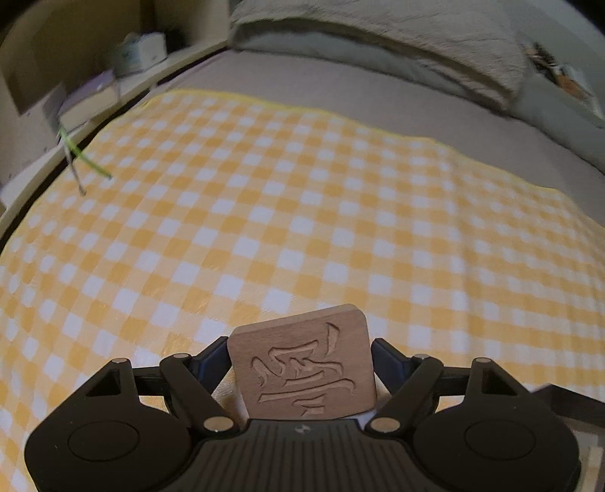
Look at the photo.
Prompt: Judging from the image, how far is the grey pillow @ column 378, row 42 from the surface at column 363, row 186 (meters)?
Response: 0.47

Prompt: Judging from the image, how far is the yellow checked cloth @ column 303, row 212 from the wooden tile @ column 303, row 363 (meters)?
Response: 0.17

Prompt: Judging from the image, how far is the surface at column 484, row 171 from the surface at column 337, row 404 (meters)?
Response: 0.39

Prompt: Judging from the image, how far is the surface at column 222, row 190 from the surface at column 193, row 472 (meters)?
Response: 0.26

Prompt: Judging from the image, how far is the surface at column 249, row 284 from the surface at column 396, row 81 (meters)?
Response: 0.58

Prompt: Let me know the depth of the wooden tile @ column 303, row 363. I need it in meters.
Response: 0.13

